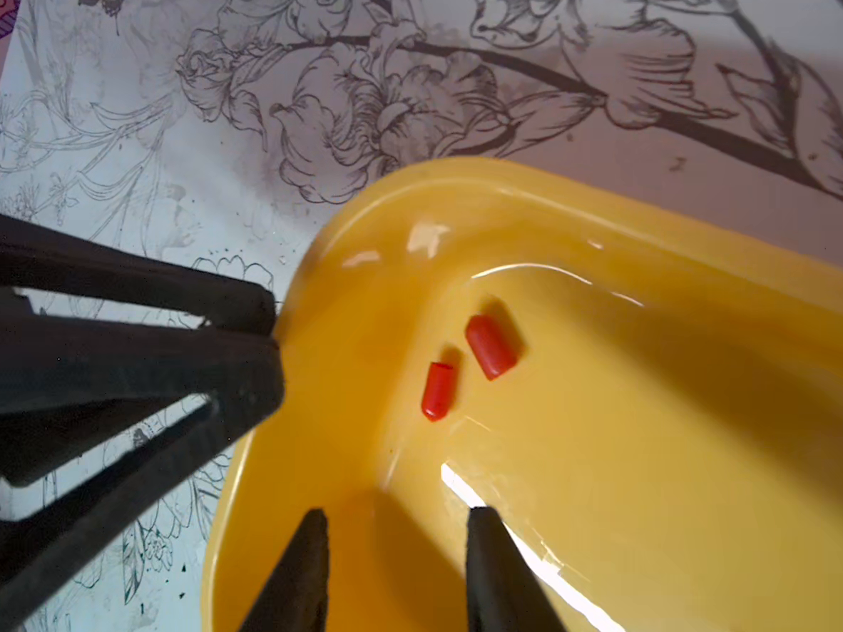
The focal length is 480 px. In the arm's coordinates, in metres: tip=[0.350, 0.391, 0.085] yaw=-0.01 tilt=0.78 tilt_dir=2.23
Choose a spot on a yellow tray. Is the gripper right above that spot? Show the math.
Yellow tray: at (783, 462)
Where the gripper would land: (514, 456)
Gap right in the picture ≈ 0.069 m
Gap up in the picture ≈ 0.008 m
Picture right, in the arm's axes = (cos(yaw), sin(yaw)) = (cos(-0.01), sin(-0.01)) = (1.000, -0.010)
Picture up, in the arm's axes = (-sin(yaw), cos(yaw)) = (0.010, 1.000)
Move = gap right × picture right + gap up × picture up = 0.069 × (1.000, -0.010) + 0.008 × (0.010, 1.000) = (0.069, 0.007) m
New position = tip + move = (0.350, 0.391) + (0.069, 0.007) = (0.419, 0.398) m
Length of the move = √(0.069² + 0.007²) = 0.069 m
Lined up (within 0.02 m)? 0.069 ≥ 0.02, so no
